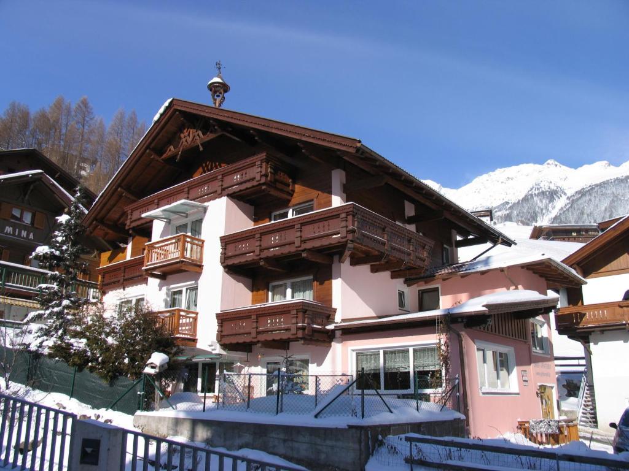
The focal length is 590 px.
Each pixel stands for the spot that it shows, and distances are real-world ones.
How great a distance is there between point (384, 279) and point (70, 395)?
1189 centimetres

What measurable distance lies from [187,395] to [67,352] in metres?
4.27

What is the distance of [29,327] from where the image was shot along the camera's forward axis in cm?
2281

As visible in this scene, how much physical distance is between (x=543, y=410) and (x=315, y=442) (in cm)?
1380

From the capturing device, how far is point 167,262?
23375 mm

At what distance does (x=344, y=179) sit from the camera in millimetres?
21484

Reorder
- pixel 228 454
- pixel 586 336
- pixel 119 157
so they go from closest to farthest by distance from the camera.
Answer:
1. pixel 228 454
2. pixel 586 336
3. pixel 119 157

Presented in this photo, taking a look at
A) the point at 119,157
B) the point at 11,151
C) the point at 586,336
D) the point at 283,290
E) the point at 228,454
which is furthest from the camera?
the point at 119,157

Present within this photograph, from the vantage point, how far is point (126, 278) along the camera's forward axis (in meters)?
28.0

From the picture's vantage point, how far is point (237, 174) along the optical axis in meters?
23.2

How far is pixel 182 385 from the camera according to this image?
76.7 feet

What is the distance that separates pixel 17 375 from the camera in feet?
68.5

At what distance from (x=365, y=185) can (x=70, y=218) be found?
13503 millimetres

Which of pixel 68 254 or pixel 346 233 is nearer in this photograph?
pixel 346 233

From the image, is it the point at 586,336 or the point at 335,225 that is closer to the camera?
the point at 335,225

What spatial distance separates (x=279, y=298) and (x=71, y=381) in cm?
783

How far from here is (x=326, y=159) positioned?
70.6 feet

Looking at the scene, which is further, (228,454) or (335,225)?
(335,225)

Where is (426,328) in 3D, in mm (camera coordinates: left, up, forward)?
(-3552, -2949, 18594)

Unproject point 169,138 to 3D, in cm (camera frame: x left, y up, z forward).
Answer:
(675, 452, 2727)

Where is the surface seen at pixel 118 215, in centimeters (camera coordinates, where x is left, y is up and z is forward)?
(1039, 106, 3116)

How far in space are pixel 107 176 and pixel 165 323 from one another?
55.1m

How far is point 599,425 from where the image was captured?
2756 cm
